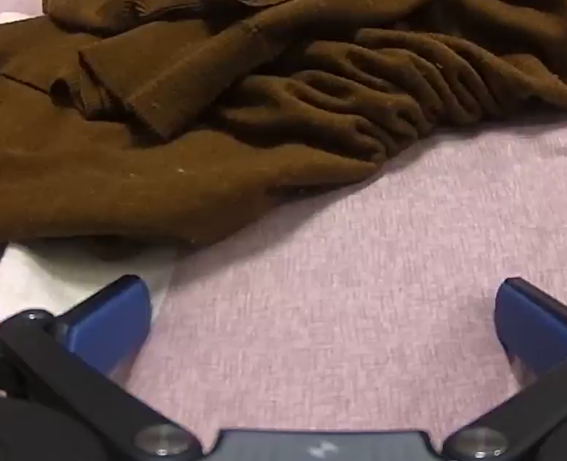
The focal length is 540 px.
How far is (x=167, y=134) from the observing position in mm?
179

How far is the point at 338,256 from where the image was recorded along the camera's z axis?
0.156 metres

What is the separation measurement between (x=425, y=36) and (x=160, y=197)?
0.109 metres

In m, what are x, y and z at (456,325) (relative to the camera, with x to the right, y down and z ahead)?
(0.044, 0.026, 0.135)

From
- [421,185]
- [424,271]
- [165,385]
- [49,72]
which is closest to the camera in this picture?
[165,385]

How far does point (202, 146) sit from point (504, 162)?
10.6 centimetres

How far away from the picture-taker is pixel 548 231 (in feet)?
0.509

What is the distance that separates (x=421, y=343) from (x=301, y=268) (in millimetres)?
41

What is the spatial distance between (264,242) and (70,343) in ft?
0.251

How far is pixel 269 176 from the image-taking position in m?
0.161

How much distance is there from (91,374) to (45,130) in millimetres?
143

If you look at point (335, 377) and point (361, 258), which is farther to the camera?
point (361, 258)

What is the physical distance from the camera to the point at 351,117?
0.569ft

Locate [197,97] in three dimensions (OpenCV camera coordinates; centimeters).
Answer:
(-3.0, -4.5, 18.0)

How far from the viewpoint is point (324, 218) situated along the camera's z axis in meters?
0.167

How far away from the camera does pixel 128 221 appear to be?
14.7cm

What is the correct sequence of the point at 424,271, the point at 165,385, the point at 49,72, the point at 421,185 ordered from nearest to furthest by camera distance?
the point at 165,385, the point at 424,271, the point at 421,185, the point at 49,72

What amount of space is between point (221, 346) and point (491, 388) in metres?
0.067

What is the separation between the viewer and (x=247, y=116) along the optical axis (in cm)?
18.2

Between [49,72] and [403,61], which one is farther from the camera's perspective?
[49,72]

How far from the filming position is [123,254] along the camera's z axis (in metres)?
0.155

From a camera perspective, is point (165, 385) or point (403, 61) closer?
point (165, 385)

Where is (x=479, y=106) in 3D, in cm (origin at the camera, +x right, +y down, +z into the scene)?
(7.4, -4.5, 18.9)
